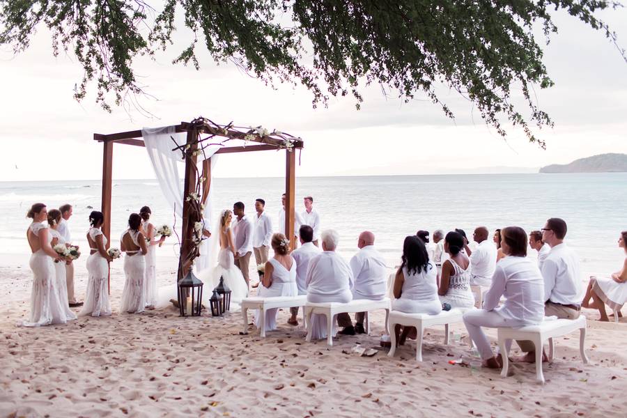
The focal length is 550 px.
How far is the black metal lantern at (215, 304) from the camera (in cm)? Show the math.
Endpoints: (215, 289), (216, 316)
True size ≈ 38.3 cm
Size in the image = sqrt((216 - 215)^2 + (316 - 289)^2) = 27 px
Depth = focal length * true size / size in the image = 550 * 38.3 / 27 = 780.2 cm
